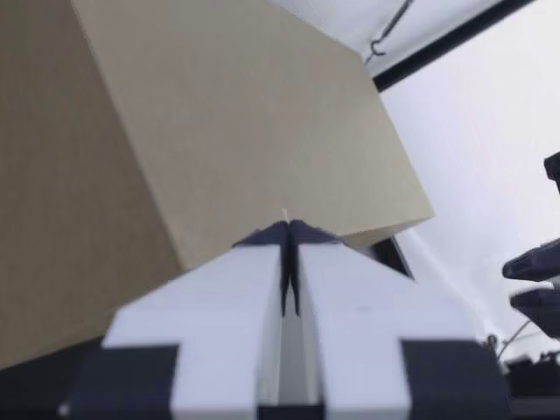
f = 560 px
(1) Based on this photo, what's the distance between point (212, 83) and point (450, 114) (cm)? Spell it out.
Solution: Fifty-three centimetres.
(2) If you measured from the camera, would point (212, 83) or point (538, 184) be closer?
Solution: Point (212, 83).
(3) How far into the scene is point (374, 252), counting from the camera (cm)? Spell it out.
Solution: Seventy-one centimetres.
(4) How much depth separates point (100, 231) from point (449, 141) (cm)? Spell it out.
Solution: Fifty-five centimetres.
